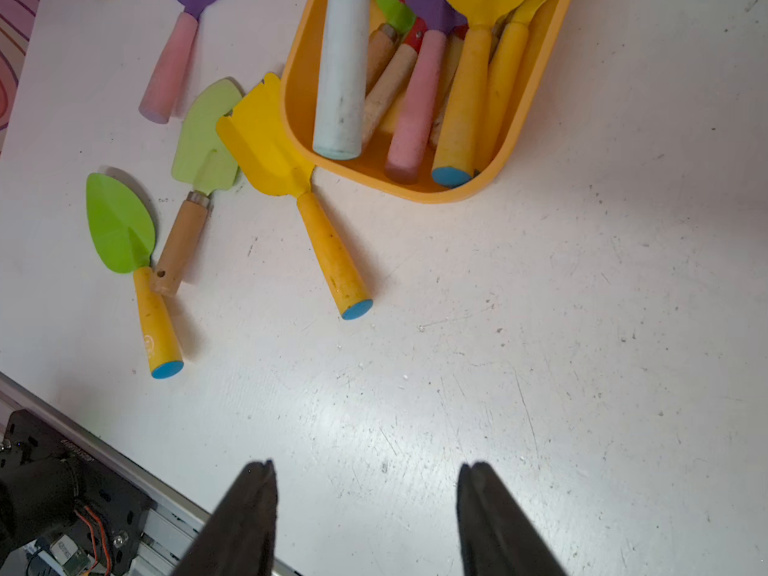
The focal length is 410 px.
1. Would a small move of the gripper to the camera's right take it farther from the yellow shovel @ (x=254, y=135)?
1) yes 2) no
1)
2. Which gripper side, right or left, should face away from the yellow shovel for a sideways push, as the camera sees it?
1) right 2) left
1)
